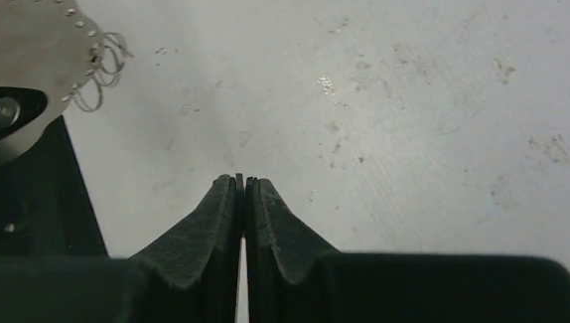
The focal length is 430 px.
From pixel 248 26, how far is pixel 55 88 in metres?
0.208

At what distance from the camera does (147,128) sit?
0.368 m

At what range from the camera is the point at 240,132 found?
35.7 cm

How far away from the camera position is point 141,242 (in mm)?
355

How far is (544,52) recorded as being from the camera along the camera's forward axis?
1.100ft

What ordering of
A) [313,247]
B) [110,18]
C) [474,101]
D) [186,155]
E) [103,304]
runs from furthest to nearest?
[110,18]
[186,155]
[474,101]
[313,247]
[103,304]

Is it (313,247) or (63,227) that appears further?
(63,227)

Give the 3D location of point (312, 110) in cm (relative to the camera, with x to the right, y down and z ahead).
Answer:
(2.1, -4.2, 35.2)

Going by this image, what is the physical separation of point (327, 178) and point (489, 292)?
30.9 centimetres

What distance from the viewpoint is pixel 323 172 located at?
344 mm

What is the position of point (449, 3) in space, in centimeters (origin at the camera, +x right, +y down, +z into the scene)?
(13.2, -12.8, 34.9)

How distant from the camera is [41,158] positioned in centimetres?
37.5

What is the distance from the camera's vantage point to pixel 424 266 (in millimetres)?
35

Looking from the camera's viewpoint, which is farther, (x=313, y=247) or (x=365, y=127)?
(x=365, y=127)

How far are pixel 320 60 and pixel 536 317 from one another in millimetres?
337

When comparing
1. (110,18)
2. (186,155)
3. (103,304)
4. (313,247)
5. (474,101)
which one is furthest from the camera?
(110,18)

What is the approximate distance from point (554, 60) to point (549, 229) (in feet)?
0.412

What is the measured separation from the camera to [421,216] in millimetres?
331

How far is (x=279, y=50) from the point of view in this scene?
36.2 cm

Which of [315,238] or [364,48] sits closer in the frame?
[315,238]

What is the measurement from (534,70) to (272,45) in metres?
0.203

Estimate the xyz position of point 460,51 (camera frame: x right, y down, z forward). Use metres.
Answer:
(0.137, -0.087, 0.343)

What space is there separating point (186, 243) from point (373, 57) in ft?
0.977
